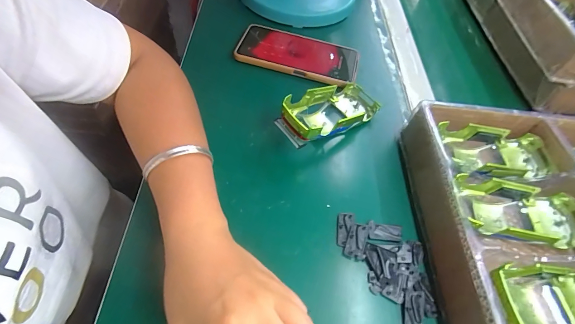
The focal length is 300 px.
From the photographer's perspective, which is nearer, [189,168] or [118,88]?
[189,168]

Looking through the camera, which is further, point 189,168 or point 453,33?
point 453,33

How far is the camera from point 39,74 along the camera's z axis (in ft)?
0.736

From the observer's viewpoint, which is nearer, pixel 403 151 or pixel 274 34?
pixel 403 151

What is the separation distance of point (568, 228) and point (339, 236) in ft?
0.731

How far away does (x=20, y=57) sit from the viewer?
209 mm

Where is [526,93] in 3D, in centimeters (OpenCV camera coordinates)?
(34.7, -10.0, 43.8)

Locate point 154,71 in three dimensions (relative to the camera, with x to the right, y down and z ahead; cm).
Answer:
(-12.8, -8.7, 28.8)

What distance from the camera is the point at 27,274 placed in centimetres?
21.2

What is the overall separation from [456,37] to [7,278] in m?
0.733

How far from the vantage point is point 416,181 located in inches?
12.33

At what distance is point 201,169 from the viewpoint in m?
0.253

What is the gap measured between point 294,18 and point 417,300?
0.399m

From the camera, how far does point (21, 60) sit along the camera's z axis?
21.1 cm

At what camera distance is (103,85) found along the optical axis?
0.263m

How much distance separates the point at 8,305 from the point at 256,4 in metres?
0.440

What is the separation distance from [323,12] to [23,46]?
377 mm

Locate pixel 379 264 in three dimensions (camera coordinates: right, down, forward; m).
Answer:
(0.081, 0.091, 0.267)

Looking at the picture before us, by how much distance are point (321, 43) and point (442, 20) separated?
382mm

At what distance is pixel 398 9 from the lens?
536 mm

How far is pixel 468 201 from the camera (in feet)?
1.007

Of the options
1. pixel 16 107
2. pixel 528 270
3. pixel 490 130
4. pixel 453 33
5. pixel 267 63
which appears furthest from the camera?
pixel 453 33

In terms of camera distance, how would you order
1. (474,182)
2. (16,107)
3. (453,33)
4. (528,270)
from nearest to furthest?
(16,107) < (528,270) < (474,182) < (453,33)
